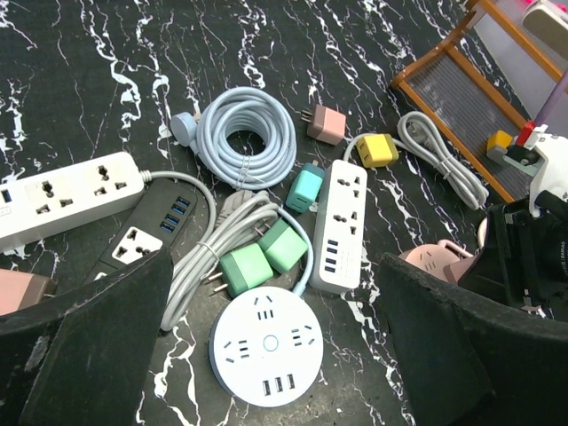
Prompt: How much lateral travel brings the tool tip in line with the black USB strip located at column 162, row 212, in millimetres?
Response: Left: 111 mm

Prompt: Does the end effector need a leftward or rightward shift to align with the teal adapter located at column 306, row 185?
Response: Right

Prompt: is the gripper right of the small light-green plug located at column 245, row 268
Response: Yes

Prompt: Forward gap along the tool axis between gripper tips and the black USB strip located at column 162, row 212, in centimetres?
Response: 13.8 cm

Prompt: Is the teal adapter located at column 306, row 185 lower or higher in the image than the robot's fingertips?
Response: Higher

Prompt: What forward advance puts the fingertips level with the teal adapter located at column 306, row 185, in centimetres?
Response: 19.6 cm

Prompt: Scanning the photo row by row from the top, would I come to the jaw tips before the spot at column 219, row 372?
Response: Yes

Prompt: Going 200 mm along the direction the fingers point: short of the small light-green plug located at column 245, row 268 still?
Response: No

